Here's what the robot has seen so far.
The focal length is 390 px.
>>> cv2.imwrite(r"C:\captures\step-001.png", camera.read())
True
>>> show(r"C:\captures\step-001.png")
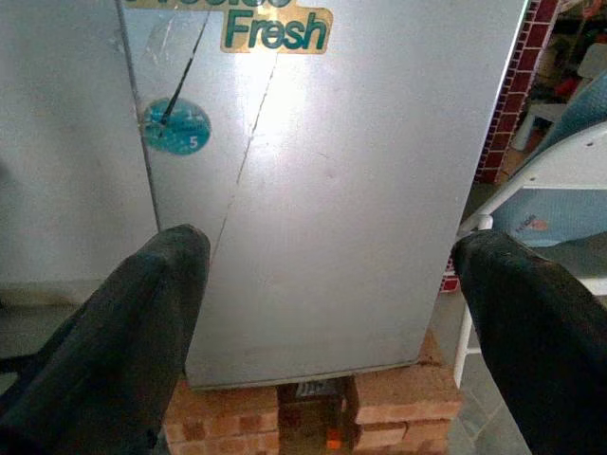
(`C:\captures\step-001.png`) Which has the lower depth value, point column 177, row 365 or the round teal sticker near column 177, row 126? Point column 177, row 365 is the nearer one.
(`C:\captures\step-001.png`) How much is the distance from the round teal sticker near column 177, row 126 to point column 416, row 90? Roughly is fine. About 298 millimetres, straight-line.
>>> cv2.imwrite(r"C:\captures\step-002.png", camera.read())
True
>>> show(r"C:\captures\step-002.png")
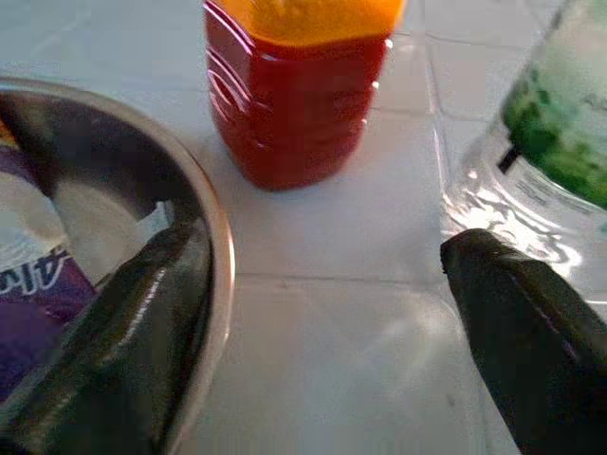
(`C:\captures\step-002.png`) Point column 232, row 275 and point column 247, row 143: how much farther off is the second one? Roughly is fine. It's 60 millimetres deeper.
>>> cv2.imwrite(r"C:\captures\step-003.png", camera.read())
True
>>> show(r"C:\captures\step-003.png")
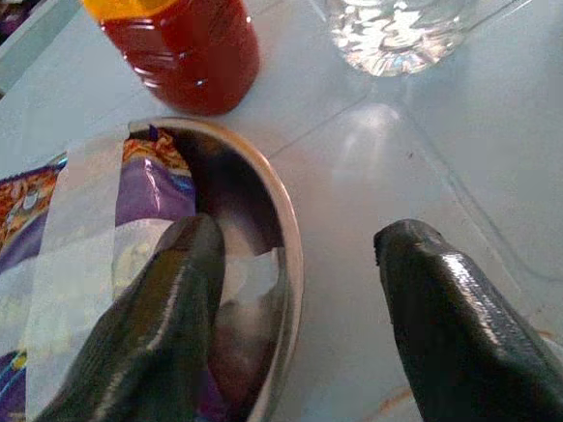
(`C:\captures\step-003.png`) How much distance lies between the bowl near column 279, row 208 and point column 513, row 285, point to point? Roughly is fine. approx 79 millimetres
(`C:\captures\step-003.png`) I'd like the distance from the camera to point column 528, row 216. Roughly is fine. Depth: 134 millimetres.
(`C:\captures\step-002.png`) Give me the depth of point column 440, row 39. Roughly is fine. Maybe 272 millimetres.
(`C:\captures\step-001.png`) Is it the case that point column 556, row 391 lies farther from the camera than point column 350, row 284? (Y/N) N
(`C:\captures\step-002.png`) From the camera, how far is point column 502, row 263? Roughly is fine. Roughly 75 millimetres.
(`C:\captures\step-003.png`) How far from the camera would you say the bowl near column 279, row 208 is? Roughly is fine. Roughly 137 millimetres.
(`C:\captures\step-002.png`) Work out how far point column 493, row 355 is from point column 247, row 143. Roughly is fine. The distance is about 114 millimetres.
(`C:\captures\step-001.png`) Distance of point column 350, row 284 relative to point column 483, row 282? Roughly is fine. My estimate is 561 millimetres.
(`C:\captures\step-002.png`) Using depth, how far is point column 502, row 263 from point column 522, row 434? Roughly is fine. Looks like 31 millimetres.
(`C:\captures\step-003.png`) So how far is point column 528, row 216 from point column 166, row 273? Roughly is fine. I get 123 millimetres.
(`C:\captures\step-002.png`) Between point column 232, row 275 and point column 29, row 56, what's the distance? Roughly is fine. Straight line: 206 millimetres.
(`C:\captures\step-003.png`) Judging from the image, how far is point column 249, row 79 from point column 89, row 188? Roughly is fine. Approximately 94 millimetres.
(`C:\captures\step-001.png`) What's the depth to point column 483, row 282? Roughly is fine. 89 millimetres from the camera.
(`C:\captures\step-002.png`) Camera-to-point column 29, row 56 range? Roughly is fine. Close to 211 millimetres.
